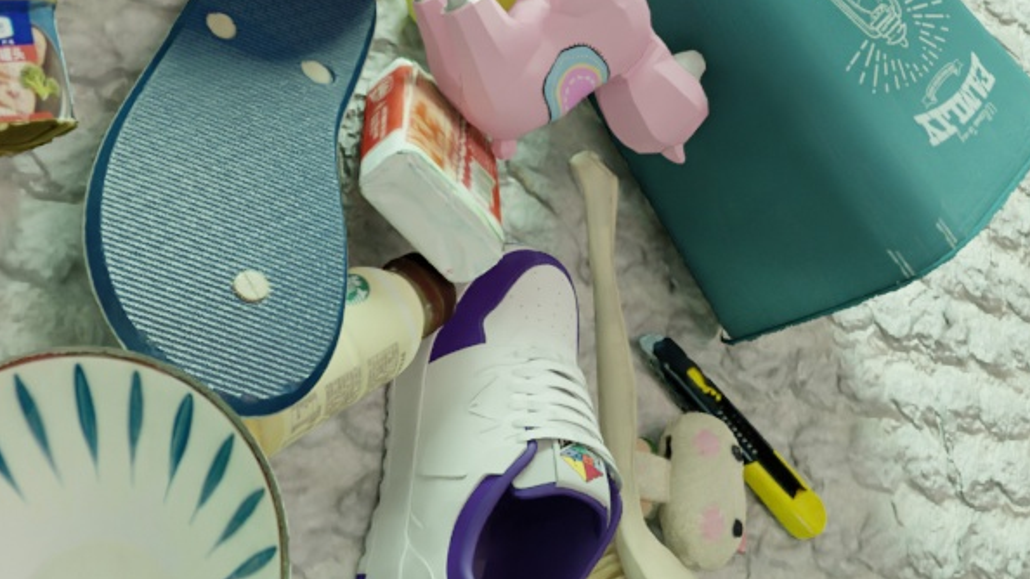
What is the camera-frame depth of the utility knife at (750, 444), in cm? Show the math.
Edges: (651, 334), (818, 536)
Actual size parallel to the image plane: about 15.3 cm
Size in the image = sqrt((818 - 651)^2 + (536 - 334)^2) = 262 px
Focal length: about 1590 px
Distance = focal length * actual size / size in the image = 1590 * 15.3 / 262 = 92.9 cm
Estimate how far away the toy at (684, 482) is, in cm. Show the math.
Edges: (696, 412), (696, 570)
Actual size parallel to the image plane: about 8.7 cm
Size in the image = 570 - 412 = 158 px
Distance = focal length * actual size / size in the image = 1590 * 8.7 / 158 = 87.6 cm
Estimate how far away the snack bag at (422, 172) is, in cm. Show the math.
Edges: (364, 103), (504, 248)
Actual size parallel to the image plane: about 9.9 cm
Size in the image = sqrt((504 - 364)^2 + (248 - 103)^2) = 202 px
Distance = focal length * actual size / size in the image = 1590 * 9.9 / 202 = 77.9 cm
